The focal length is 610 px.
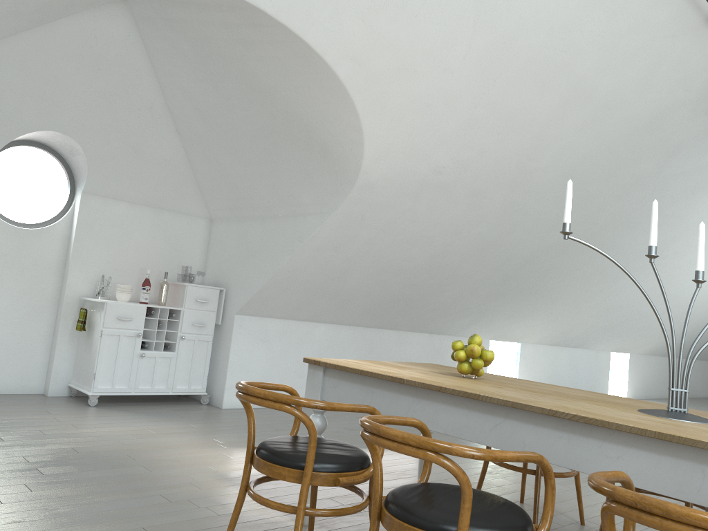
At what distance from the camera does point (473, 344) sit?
9.56 ft

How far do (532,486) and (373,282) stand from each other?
2.69 meters

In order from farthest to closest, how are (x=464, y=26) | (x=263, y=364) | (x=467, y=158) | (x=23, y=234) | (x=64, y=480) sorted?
(x=263, y=364) → (x=23, y=234) → (x=467, y=158) → (x=464, y=26) → (x=64, y=480)

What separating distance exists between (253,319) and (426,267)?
73.9 inches

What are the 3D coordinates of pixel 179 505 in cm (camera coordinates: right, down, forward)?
(-87, 129, 305)

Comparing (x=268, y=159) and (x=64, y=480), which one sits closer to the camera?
(x=64, y=480)

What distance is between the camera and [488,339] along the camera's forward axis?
29.3 feet

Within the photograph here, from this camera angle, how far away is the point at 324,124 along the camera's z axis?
4572 mm

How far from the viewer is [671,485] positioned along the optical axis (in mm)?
1816

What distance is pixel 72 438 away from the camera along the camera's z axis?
412cm

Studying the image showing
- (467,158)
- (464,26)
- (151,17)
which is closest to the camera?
(464,26)

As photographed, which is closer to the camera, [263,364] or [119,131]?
[119,131]

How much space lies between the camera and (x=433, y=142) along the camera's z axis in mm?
4828

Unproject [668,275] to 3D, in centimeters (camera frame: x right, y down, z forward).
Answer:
(472, 43, 920)

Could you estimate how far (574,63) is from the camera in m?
4.60

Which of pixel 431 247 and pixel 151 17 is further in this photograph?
pixel 431 247

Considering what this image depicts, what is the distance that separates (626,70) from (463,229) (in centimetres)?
205

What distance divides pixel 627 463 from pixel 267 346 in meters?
4.70

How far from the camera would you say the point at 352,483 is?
7.46 ft

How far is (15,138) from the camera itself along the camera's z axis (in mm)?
5049

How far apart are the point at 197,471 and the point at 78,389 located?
231 centimetres

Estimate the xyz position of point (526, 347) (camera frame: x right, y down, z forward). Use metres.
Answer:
(2.72, 1.58, 9.65)

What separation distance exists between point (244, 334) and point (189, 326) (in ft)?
1.76
